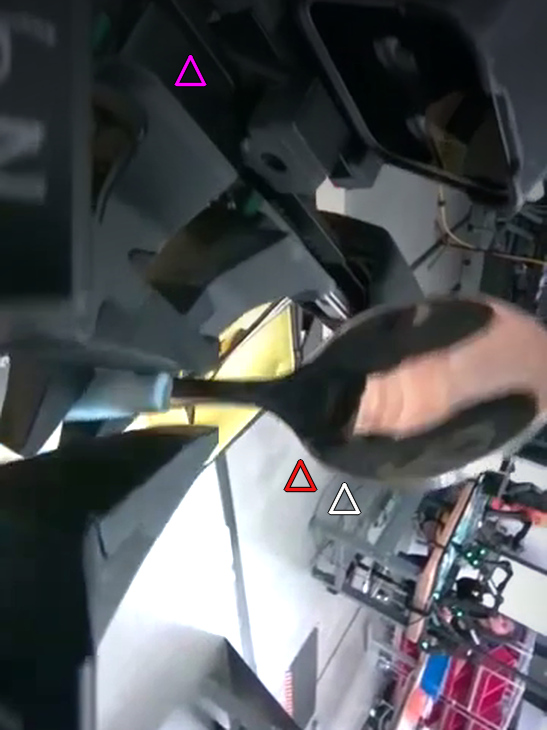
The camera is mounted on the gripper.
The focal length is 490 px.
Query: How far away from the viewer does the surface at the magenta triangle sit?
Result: 0.10 m
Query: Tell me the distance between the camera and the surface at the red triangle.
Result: 3.04 m
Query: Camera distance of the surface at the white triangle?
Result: 3.79 m
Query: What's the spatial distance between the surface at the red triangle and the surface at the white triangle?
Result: 0.91 m
